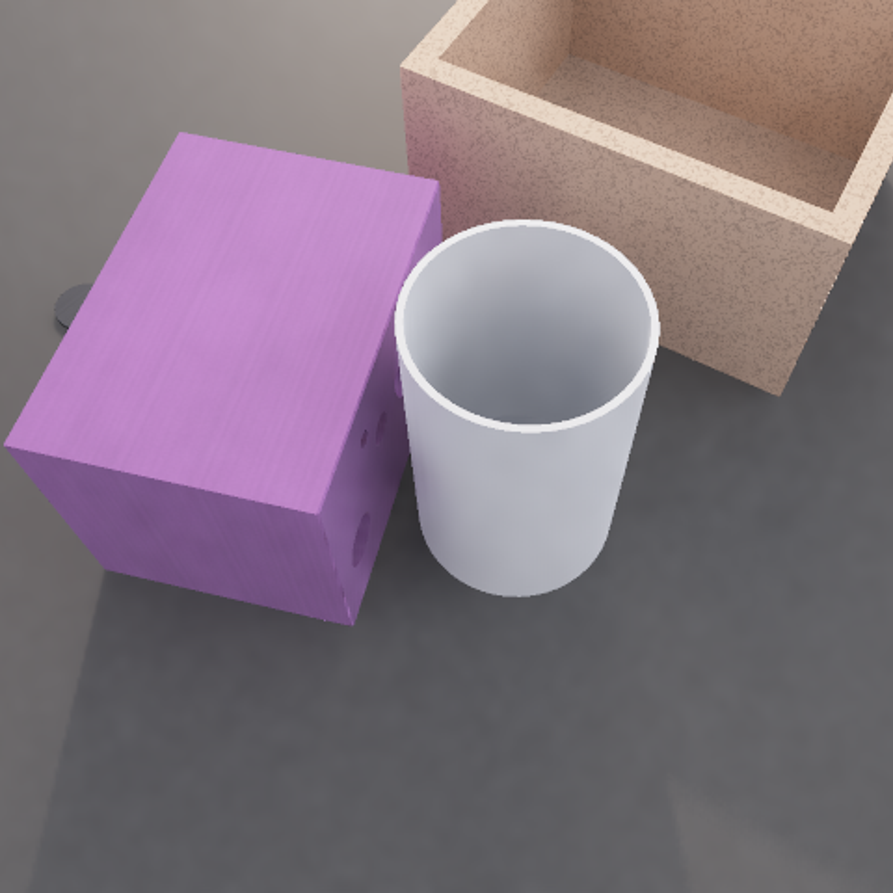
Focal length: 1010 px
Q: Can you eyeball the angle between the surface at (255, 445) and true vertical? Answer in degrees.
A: Approximately 90 deg.
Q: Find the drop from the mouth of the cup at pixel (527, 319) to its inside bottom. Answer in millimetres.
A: Approximately 83 millimeters.
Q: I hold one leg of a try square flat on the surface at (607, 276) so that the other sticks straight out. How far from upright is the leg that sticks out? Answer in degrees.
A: Approximately 90 deg.
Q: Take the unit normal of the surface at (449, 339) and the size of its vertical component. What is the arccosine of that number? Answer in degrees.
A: Approximately 90 deg.
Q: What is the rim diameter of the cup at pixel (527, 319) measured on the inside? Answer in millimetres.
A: Approximately 54 millimeters.
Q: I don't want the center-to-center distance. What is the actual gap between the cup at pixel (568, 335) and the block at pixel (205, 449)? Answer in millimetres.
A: Approximately 6 millimeters.
